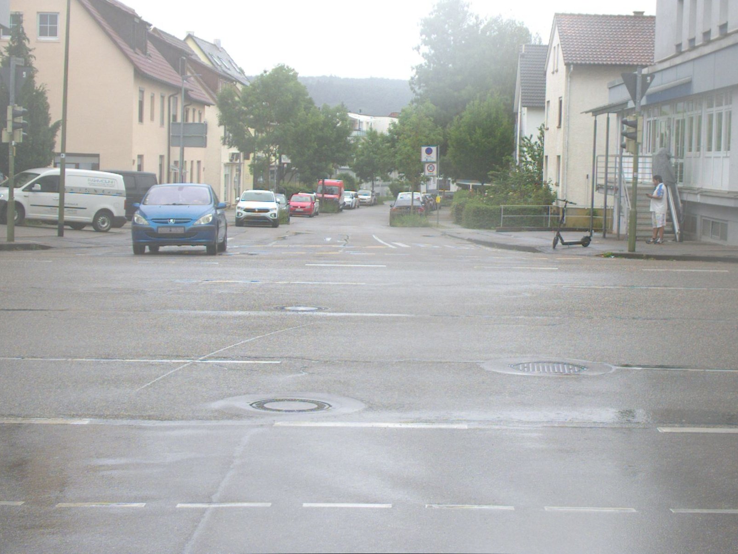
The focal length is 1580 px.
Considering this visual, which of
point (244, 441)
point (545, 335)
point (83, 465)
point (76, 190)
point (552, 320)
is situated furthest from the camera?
point (76, 190)

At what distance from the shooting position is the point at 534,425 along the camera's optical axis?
494 inches

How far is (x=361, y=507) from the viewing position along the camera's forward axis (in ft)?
29.7

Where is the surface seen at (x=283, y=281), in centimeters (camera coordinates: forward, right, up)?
(2458, -132, -8)

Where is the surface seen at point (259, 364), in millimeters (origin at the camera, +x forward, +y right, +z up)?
(15865, -1095, -871)

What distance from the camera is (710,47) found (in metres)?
44.6

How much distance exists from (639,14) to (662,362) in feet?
209

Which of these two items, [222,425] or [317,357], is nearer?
[222,425]

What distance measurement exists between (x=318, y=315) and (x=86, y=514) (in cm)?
1131

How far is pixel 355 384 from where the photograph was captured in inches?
572

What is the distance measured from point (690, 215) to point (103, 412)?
105ft

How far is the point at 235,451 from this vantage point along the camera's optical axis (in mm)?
11222

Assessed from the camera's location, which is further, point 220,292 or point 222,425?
point 220,292

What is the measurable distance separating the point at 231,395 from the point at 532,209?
61974mm

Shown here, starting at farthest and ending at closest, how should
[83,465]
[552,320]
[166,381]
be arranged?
[552,320], [166,381], [83,465]

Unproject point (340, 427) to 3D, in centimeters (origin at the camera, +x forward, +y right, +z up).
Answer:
(1238, -22, -117)

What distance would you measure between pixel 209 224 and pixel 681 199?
13.3 m

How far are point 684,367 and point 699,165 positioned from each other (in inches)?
1203

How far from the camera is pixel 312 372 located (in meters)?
15.4

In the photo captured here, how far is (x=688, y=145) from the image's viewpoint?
4769cm

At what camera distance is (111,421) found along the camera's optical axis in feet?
41.1

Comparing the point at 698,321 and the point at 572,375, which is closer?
the point at 572,375

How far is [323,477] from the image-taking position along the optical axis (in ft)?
33.5
